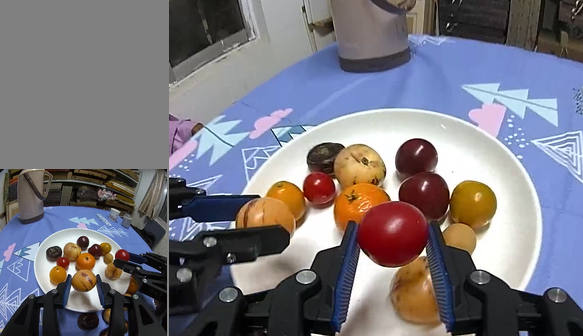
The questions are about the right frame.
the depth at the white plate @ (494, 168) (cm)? Its depth is about 21.9 cm.
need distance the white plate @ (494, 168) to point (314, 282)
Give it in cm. approx 19.6 cm
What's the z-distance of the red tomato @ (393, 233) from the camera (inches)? About 4.0 in from the camera.
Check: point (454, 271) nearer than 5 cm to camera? nope
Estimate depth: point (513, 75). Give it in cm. It's about 40.7 cm away.
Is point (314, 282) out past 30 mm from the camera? yep
